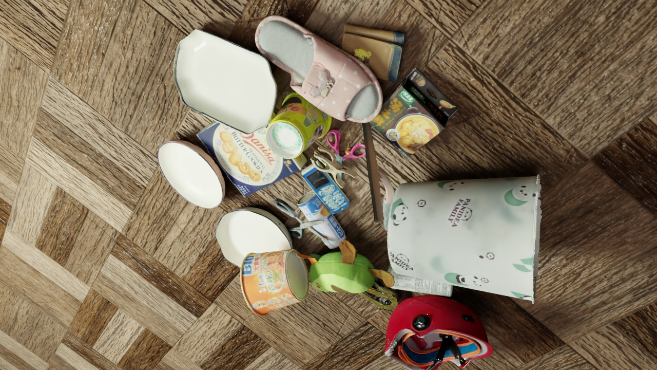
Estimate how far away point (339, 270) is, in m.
1.01
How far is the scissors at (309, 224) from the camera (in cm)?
107.6
